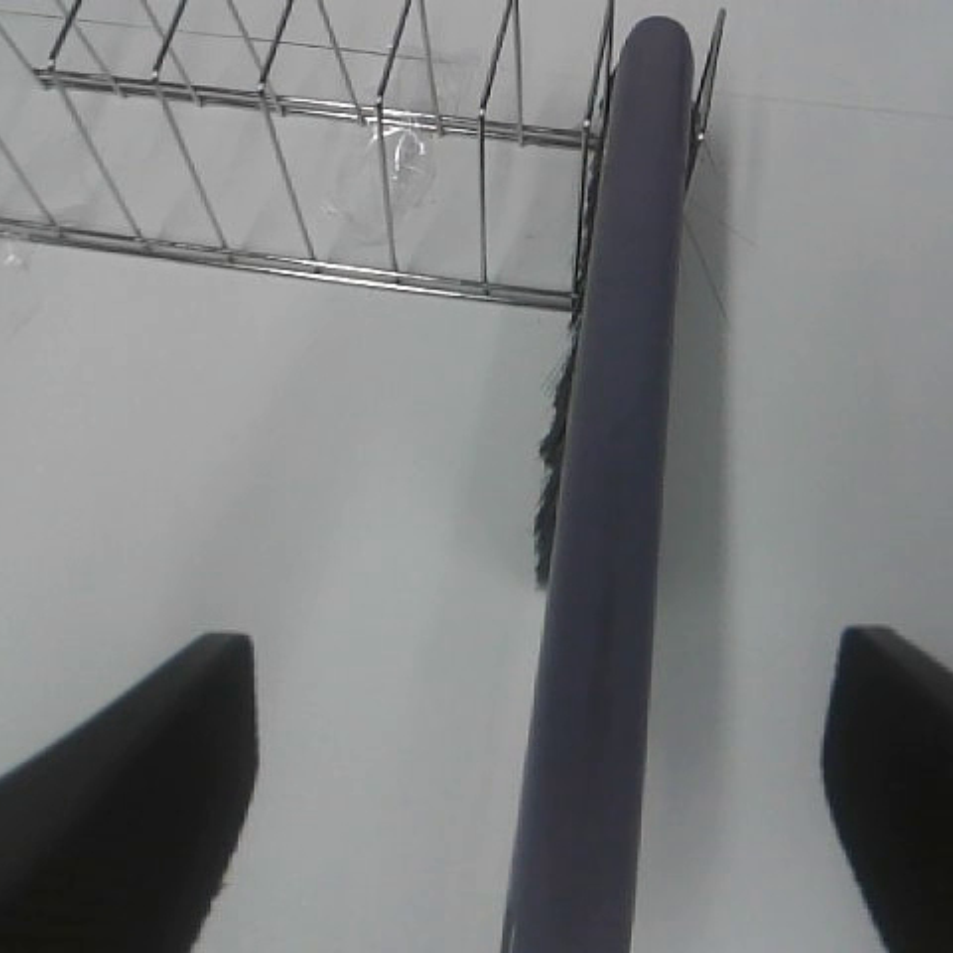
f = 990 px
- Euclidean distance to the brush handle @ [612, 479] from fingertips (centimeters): 16.0
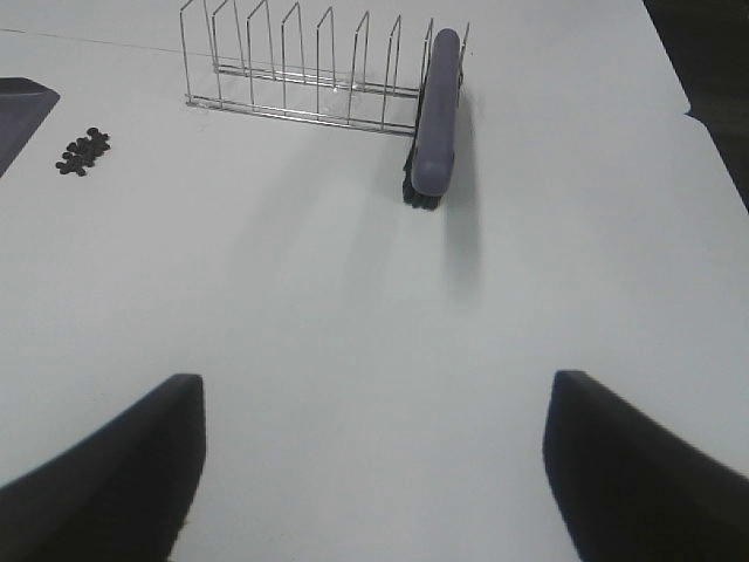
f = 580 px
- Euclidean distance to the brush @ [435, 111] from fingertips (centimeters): 37.3
